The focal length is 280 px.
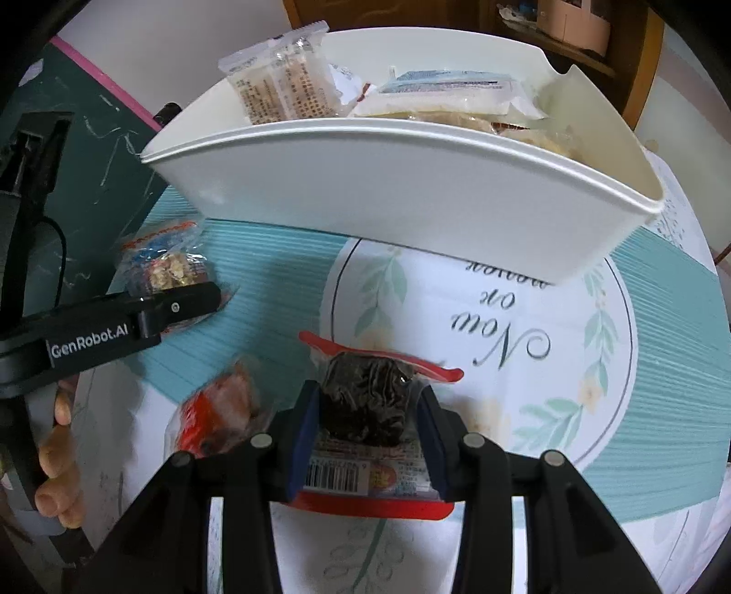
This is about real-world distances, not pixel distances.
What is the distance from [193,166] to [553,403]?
0.799 ft

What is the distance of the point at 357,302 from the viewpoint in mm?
155

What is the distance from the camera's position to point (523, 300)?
0.459 ft

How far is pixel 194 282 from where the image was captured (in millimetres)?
148

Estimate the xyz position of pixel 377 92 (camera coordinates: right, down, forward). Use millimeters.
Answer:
(9, -189, 182)

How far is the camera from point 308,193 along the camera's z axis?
136mm

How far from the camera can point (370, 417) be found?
0.102 metres

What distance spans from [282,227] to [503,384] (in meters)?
0.171

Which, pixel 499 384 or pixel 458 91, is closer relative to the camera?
pixel 499 384

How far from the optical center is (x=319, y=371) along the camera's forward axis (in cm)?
14.2

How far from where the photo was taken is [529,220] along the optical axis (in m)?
0.099

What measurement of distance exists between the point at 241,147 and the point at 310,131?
0.143 feet

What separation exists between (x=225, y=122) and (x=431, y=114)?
0.185 meters

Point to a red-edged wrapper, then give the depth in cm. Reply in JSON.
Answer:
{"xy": [365, 402], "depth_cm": 10.4}

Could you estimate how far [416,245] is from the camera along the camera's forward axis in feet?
0.504

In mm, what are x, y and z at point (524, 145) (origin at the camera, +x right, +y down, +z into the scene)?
(51, -55, 68)

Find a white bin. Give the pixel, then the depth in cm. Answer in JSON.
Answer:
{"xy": [365, 182], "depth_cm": 11.5}

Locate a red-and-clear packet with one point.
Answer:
[214, 411]

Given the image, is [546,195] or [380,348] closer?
[546,195]

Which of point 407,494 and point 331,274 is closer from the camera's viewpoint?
point 407,494
